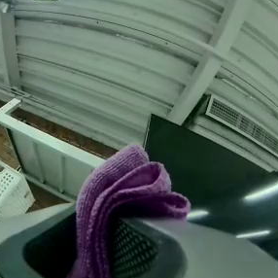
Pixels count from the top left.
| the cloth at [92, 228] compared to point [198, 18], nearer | The cloth at [92, 228] |
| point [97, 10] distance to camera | 79.8 cm |
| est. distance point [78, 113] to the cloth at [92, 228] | 187.0 cm |
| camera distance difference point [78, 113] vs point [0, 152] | 81.0 cm |
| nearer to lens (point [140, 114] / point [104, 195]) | Point [104, 195] |
